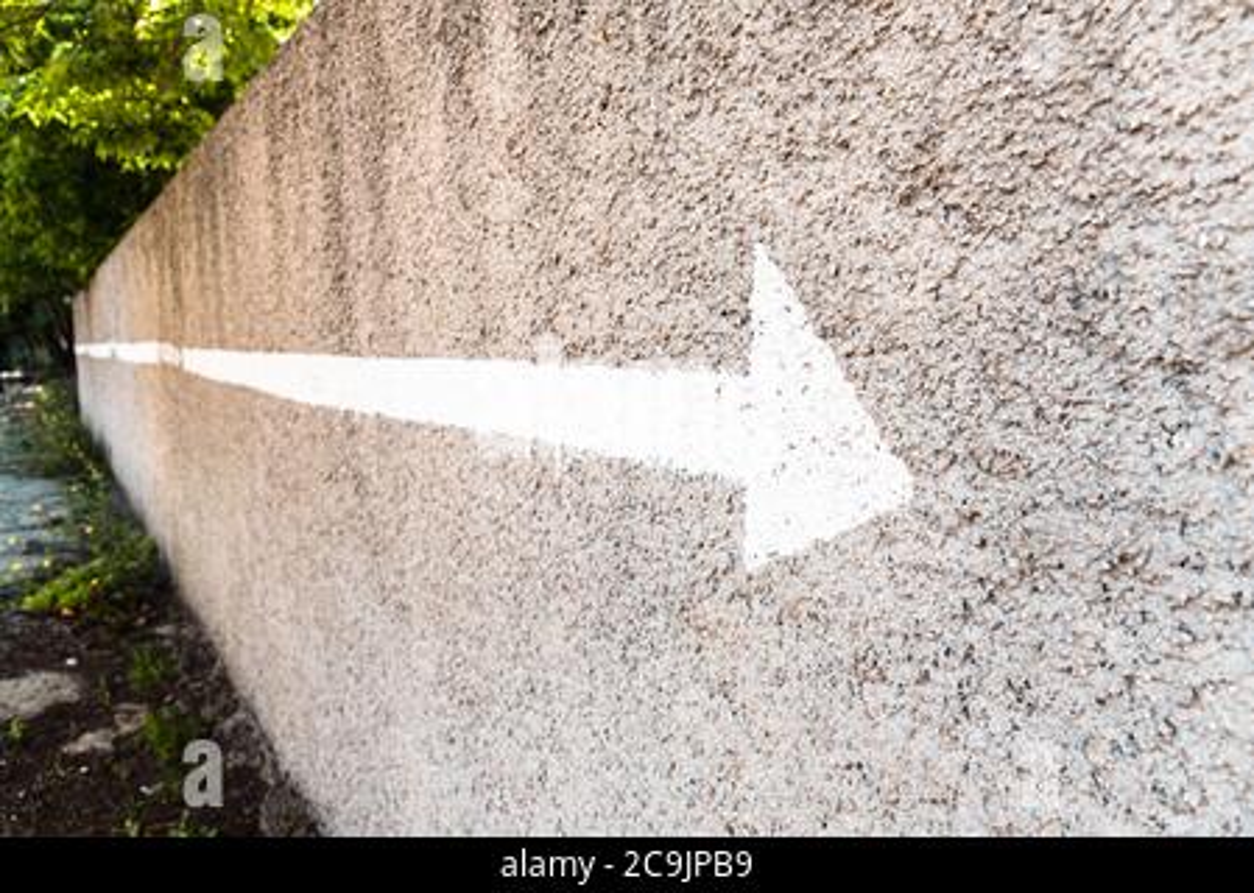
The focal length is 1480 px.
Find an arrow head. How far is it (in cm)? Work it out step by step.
Pixel: (805, 433)
Edges: (761, 246), (828, 537)
Size in pixels = sqrt((828 - 761)^2 + (537 - 246)^2) = 299 px
True size ≈ 40.4 cm
Distance = focal length * true size / size in pixels = 1480 * 40.4 / 299 = 200.0 cm
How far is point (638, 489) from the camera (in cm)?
234.3
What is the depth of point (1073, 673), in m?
1.713
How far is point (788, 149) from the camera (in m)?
1.978
